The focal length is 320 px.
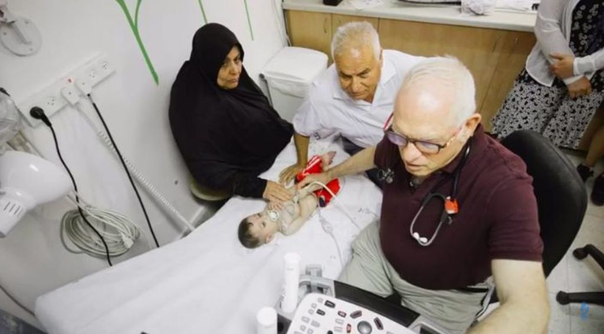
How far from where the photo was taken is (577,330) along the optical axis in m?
1.52

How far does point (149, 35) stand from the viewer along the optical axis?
1455mm

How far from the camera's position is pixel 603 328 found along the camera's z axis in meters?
1.51

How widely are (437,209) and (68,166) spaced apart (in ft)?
4.32

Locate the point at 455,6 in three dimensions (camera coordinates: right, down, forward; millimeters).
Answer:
(1034, -1082, 2156)

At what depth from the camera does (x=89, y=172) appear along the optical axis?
1.30 metres

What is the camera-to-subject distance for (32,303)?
1.21m

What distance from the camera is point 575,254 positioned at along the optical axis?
1.77 metres

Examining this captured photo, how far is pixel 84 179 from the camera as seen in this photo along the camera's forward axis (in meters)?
1.28

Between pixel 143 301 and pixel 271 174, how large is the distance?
2.79ft

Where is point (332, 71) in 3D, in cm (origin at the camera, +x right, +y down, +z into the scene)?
(15, -48, 160)

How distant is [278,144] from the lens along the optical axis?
6.22 ft

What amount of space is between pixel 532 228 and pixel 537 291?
0.47 feet

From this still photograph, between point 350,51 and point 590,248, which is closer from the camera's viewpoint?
point 350,51

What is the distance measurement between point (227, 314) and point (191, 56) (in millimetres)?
1119

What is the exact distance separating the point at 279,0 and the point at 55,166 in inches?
79.5

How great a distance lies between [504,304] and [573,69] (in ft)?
5.06

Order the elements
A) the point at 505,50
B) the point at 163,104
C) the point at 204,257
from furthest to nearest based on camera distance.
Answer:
1. the point at 505,50
2. the point at 163,104
3. the point at 204,257

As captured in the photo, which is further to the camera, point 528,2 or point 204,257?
point 528,2

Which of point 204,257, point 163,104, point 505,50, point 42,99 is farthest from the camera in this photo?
point 505,50

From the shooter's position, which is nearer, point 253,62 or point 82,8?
point 82,8

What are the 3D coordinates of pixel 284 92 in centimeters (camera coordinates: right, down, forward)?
(-13, -55, 236)

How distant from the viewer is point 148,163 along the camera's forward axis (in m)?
1.58
